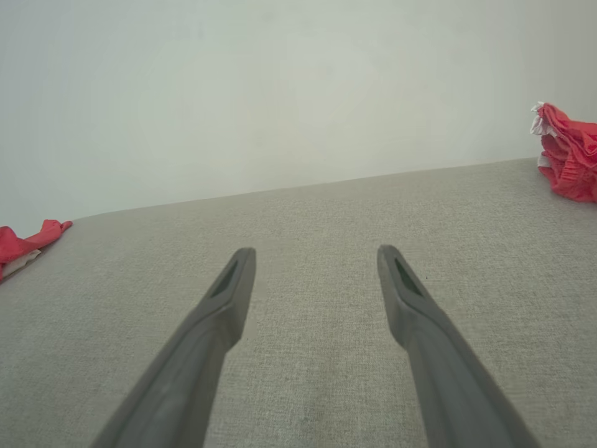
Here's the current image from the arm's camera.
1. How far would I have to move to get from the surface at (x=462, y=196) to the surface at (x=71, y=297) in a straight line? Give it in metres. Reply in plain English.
I get 0.431 m.
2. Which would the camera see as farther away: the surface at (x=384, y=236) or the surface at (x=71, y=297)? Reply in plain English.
The surface at (x=71, y=297) is deeper.
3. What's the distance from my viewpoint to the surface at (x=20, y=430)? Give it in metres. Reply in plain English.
About 0.208 m.
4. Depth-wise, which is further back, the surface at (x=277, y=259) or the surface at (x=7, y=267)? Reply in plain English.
My answer is the surface at (x=7, y=267).
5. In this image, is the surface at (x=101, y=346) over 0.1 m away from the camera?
yes
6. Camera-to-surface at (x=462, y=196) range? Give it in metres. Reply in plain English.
It's about 0.319 m away.
